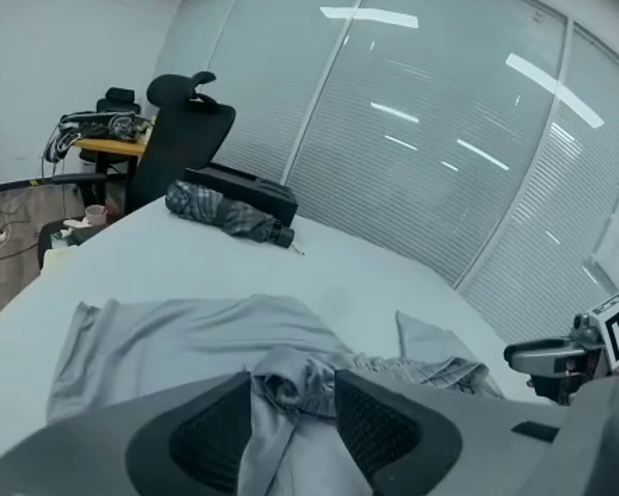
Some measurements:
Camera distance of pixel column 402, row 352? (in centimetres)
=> 26.8
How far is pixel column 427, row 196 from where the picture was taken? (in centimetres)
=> 92.4
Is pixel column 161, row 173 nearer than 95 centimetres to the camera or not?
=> yes
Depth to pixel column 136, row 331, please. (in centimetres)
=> 13.2
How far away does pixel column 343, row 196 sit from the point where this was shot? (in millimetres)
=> 1093
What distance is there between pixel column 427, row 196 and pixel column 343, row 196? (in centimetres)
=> 40.6
